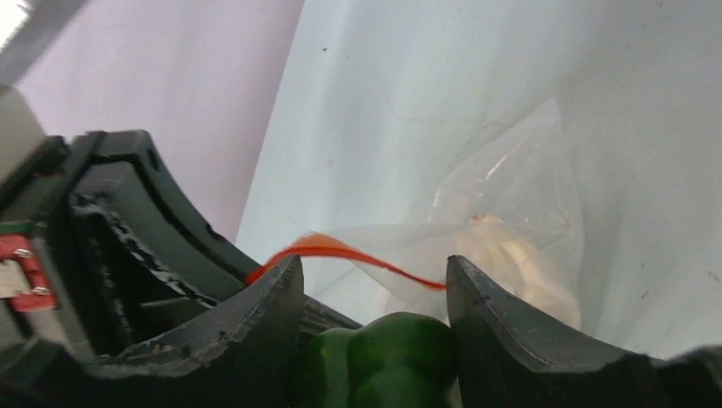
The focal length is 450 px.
### Could you estimate how far the green pepper located at (391,381) is from the camera, in millimetres? Roughly is fine. Digits only.
108

### Which is nearer to the camera, would you say: the spot at (272,140) or the spot at (679,314)?
spot at (679,314)

### Report the point-to-point distance between the spot at (109,293) and the green pepper located at (391,381). Use millimetres. Roughly is fine. Digits only.
78

### I wonder if the spot at (453,74) is further away from the camera than the spot at (258,308).
yes

### Has the spot at (162,39) got more than 300 mm of space between it and the camera?
yes

### Say how far the spot at (272,140) is from the spot at (258,308). Use millimetres. Roughly is fine. Digits only.
561

